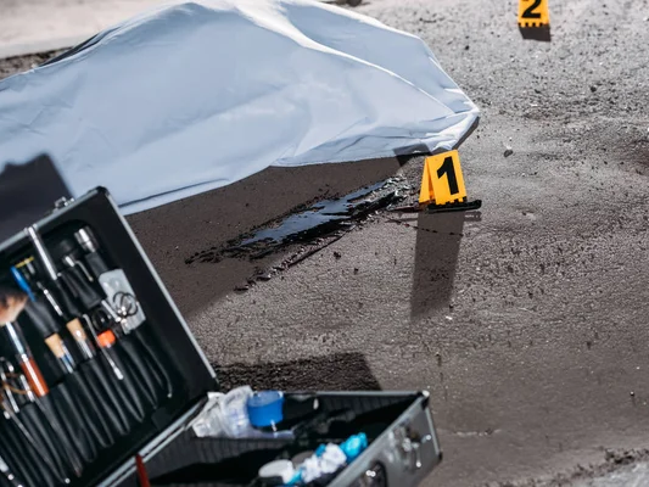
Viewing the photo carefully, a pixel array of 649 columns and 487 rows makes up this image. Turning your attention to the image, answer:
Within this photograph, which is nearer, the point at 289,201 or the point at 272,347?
the point at 272,347

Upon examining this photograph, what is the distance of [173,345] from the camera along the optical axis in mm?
5093

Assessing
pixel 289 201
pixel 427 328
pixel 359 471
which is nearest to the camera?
pixel 359 471

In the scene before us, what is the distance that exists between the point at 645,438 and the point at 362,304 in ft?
5.89

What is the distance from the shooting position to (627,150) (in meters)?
8.67

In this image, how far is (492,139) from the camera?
912 centimetres

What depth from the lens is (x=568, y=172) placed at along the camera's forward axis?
845 centimetres

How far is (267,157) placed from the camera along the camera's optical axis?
344 inches

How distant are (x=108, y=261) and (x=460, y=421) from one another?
4.84 feet

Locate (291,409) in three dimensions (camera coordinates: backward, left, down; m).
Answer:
(-4.95, 0.10, 0.49)

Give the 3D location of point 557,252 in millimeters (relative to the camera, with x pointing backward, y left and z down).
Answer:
(-7400, -1017, 40)

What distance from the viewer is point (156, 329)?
5.10m

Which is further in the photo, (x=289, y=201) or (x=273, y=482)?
(x=289, y=201)

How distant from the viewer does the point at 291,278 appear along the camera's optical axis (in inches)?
295

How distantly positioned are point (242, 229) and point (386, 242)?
797 millimetres

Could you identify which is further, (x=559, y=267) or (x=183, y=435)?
(x=559, y=267)

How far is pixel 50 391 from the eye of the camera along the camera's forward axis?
4.83m

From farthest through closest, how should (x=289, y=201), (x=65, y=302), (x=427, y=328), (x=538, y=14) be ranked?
(x=538, y=14) → (x=289, y=201) → (x=427, y=328) → (x=65, y=302)

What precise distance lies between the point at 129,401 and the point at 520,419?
1.49 metres

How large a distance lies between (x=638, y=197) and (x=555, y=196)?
396 mm

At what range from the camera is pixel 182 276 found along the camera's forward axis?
770 cm

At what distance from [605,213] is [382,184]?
127 cm

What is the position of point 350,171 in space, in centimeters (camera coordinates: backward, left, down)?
(-877, -13, -38)
